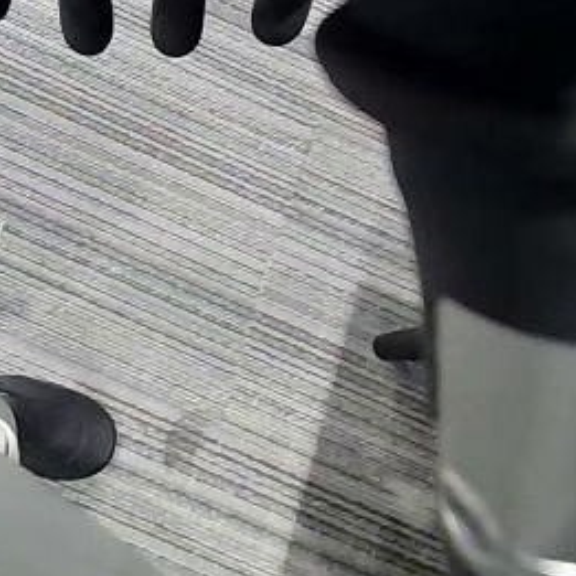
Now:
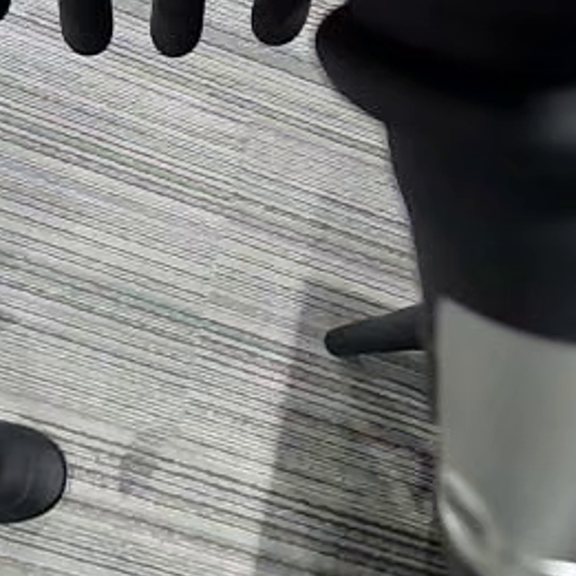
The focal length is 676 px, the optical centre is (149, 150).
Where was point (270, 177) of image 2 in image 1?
[332, 181]
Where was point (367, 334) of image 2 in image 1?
[415, 342]
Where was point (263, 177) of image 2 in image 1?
[325, 180]
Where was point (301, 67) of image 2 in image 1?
hidden
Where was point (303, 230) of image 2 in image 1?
[361, 236]
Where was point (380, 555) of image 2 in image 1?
[411, 556]
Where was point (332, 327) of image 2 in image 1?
[382, 332]
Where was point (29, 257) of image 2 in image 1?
[94, 235]
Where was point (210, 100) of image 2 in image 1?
[278, 101]
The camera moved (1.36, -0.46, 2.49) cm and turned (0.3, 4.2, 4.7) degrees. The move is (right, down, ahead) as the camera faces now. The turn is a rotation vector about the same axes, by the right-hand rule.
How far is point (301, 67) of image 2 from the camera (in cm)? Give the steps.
Same point in image 1: hidden, so can't triangulate
Depth by eye ≈ 63.7 cm
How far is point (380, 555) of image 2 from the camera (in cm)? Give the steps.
Same point in image 1: (411, 556)
Lens distortion: small
Corrected for the turn = (411, 556) rotated by (-0.3, -4.2, -4.7) degrees = (388, 530)
Parallax in y = 530 − 555 = -25 px
Pixels from centre = 530 − 150 = 380 px
Depth = (focal length × move down − pixels from centre × move ahead) ÷ parallax = (676 × (-0.46) − 380 × 2.49) ÷ (-25) = (-310.96 − 946.2) ÷ (-25) = -1257.16 ÷ (-25) = 50.3 cm
